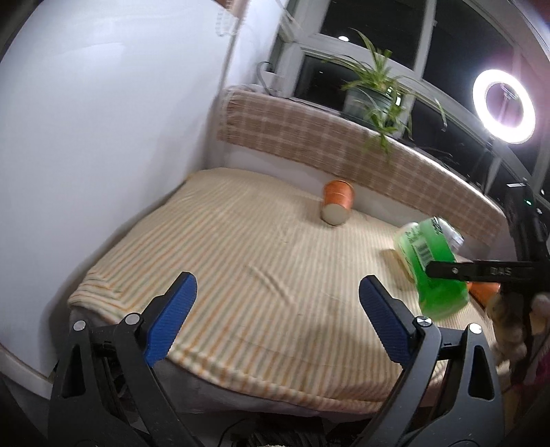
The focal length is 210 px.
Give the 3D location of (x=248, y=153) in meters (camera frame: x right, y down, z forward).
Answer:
(-0.066, -0.161, 0.513)

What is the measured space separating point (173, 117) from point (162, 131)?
0.037 meters

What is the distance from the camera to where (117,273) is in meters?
0.190

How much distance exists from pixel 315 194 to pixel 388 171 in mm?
195

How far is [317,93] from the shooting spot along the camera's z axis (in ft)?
3.516

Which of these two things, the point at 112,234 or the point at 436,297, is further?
the point at 112,234

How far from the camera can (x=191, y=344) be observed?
0.527ft

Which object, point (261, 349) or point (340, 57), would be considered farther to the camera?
point (340, 57)

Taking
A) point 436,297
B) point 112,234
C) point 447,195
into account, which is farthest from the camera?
point 447,195

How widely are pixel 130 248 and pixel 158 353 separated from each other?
219 millimetres

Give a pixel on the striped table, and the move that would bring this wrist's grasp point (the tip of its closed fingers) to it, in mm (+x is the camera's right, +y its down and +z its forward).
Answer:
(241, 261), offset (-44, 22, 139)

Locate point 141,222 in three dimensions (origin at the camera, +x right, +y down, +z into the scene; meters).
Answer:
(-0.204, 0.007, 0.279)

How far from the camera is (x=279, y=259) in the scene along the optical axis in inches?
11.50

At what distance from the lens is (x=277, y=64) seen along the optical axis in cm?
94.1

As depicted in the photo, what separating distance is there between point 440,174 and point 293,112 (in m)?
0.404

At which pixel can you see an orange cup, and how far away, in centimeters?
[338, 202], 39.3 centimeters

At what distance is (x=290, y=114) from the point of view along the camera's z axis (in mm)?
441

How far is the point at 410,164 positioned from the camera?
42.8 cm

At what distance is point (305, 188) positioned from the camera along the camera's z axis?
0.525 m
